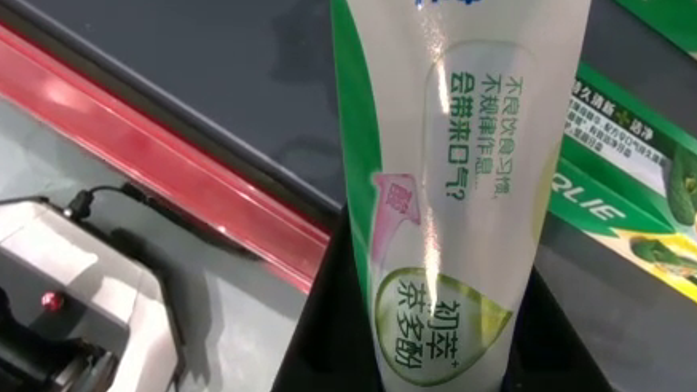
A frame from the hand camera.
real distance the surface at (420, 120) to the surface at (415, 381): 3.6 centimeters
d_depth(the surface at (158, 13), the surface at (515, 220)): 13.7 centimeters
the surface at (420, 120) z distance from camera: 6.1 centimeters
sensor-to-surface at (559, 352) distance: 7.9 centimeters
